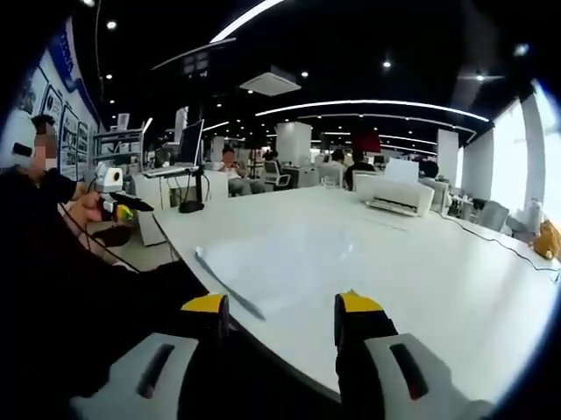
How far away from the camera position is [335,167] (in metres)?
2.63

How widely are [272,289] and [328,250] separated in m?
0.18

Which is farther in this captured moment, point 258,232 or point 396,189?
point 396,189

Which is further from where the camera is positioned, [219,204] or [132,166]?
[132,166]

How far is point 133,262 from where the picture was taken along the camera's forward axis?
139.1cm

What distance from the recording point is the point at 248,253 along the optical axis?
14.12 inches

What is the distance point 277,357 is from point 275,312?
66 mm

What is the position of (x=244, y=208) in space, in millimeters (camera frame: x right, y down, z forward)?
(-135, -16, 673)

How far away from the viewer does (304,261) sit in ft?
1.12

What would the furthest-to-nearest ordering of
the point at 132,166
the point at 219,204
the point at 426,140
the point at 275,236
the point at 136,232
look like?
the point at 426,140 → the point at 132,166 → the point at 136,232 → the point at 219,204 → the point at 275,236

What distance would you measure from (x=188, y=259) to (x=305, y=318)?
0.23m

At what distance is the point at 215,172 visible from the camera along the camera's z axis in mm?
2153

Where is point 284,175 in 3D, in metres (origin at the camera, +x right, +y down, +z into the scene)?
(0.078, -0.813, 3.932)

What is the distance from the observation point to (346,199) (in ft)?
3.17

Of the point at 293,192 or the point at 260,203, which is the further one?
the point at 293,192

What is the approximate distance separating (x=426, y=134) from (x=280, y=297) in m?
6.49

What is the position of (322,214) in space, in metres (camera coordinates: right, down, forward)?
(0.147, 0.006, 0.649)

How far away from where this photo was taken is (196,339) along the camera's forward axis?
60 mm

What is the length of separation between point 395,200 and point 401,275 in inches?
25.59

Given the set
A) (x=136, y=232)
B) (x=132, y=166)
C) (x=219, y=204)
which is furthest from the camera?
(x=132, y=166)

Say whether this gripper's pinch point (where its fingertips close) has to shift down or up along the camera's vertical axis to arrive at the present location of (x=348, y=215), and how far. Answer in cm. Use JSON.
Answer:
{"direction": "up", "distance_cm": 4.6}

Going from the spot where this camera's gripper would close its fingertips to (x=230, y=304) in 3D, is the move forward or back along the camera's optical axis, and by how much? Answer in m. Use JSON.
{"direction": "forward", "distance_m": 0.091}

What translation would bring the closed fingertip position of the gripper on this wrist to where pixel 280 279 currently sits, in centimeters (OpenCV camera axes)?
(-1.1, 5.1, 15.4)

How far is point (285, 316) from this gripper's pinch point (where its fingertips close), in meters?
0.11

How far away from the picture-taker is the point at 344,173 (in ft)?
8.80

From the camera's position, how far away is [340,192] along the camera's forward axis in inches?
45.47

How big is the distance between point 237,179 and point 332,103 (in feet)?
10.27
